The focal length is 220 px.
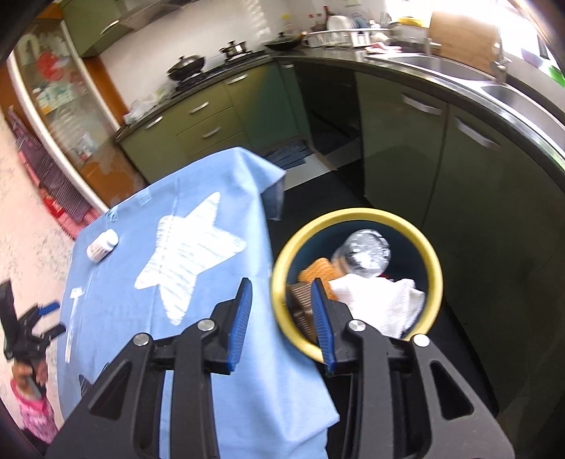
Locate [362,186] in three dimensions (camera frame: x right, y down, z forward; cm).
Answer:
(42.3, -23.5, 105.8)

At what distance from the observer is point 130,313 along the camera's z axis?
0.27m

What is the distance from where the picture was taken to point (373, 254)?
0.25 meters

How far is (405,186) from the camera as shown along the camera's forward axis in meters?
0.68

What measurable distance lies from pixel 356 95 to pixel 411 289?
28.74 inches

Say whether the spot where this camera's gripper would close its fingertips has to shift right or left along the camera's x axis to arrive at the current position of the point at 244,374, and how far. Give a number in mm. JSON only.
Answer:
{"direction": "left", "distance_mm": 38}

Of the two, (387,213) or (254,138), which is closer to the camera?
(387,213)

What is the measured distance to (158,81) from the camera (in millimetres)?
1312

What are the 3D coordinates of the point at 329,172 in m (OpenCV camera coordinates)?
(0.324, -0.391, 1.379)

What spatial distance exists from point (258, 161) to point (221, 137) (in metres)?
1.20

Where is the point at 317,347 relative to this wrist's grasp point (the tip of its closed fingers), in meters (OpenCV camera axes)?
(0.042, 0.100, 0.097)

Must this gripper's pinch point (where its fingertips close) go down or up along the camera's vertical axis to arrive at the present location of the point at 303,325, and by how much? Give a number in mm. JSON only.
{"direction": "down", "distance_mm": 77}

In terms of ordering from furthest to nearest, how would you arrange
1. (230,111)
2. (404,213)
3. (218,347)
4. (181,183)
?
1. (230,111)
2. (404,213)
3. (181,183)
4. (218,347)

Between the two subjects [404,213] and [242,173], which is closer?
[242,173]

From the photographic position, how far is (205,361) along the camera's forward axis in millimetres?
64

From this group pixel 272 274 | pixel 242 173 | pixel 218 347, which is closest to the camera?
pixel 218 347

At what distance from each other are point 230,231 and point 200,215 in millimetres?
82

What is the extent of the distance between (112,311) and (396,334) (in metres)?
0.45

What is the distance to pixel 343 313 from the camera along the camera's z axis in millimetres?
89

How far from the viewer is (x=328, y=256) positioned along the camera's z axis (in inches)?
14.10

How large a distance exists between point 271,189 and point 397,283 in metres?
0.38

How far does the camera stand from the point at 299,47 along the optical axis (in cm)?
113.5

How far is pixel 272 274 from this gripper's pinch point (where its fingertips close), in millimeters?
172

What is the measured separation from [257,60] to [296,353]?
5.168ft

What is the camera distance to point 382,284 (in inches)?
10.02

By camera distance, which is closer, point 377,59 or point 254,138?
point 377,59

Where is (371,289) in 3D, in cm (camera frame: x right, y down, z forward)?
(11.2, 7.2, 24.7)
